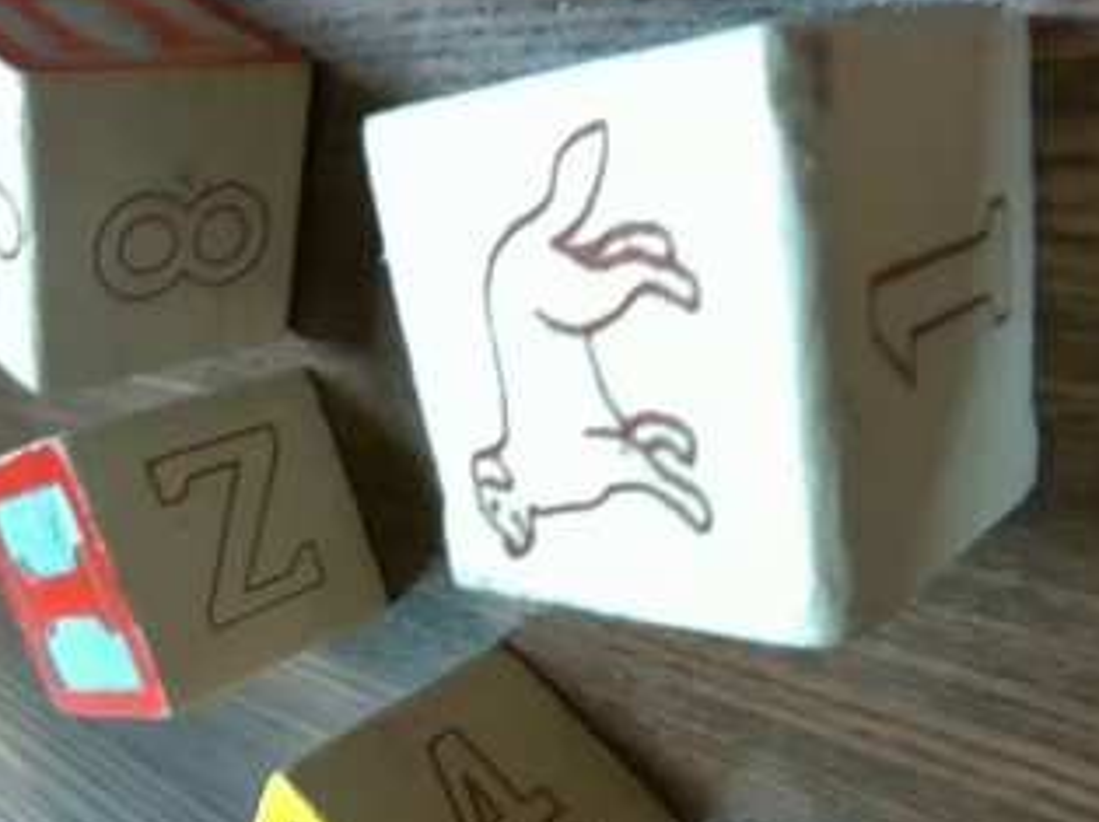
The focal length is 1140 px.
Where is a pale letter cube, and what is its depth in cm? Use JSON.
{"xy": [708, 225], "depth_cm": 5.4}
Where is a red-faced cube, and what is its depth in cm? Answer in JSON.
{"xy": [166, 522], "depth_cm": 11.4}
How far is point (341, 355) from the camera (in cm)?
12.2
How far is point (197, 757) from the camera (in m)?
0.184
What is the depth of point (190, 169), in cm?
10.4
